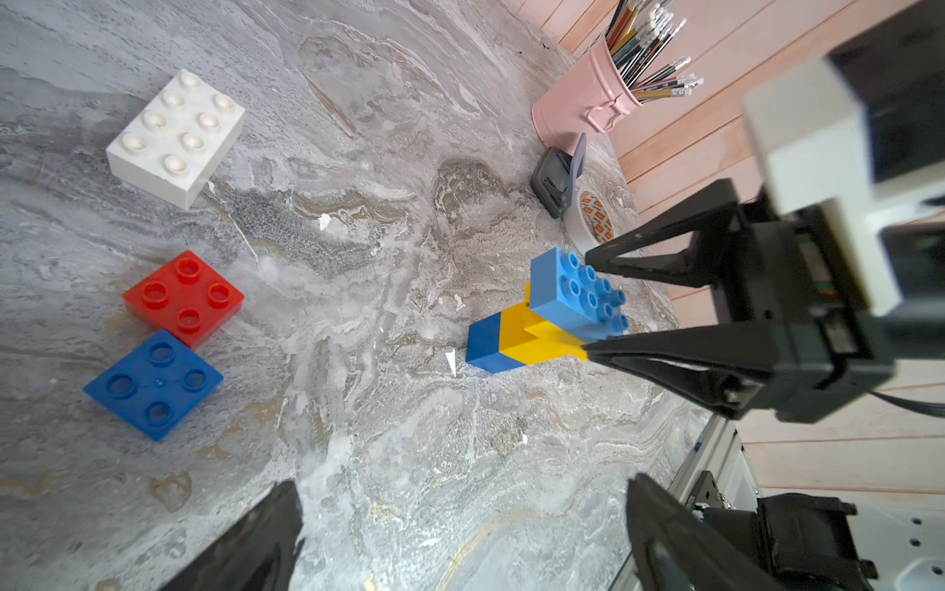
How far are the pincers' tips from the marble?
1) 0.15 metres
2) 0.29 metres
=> 1)
